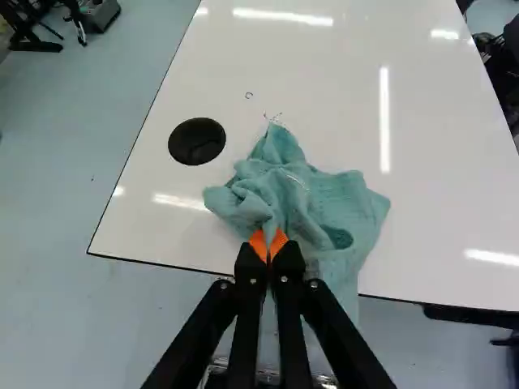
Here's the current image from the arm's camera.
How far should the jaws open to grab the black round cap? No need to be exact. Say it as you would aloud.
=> Eighty-nine millimetres.
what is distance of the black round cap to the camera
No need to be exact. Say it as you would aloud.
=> Two hundred ninety-nine millimetres.
